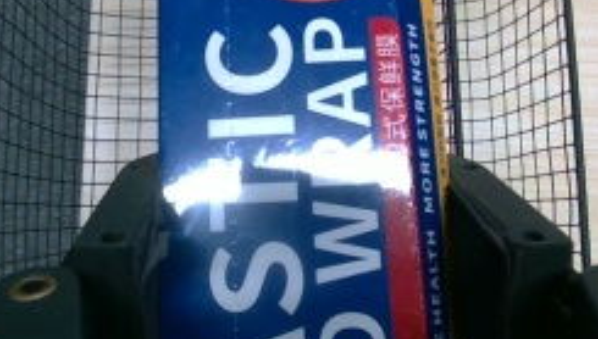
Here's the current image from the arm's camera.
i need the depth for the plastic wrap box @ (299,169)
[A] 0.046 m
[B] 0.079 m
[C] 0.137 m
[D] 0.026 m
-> [B] 0.079 m
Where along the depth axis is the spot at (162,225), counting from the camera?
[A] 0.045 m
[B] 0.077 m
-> [B] 0.077 m
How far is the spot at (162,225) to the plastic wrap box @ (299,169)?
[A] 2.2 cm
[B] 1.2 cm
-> [A] 2.2 cm
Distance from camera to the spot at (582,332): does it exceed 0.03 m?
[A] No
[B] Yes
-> [B] Yes
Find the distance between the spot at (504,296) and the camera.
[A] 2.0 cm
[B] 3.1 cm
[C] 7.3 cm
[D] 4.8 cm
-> [C] 7.3 cm
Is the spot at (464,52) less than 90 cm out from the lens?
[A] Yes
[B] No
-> [A] Yes
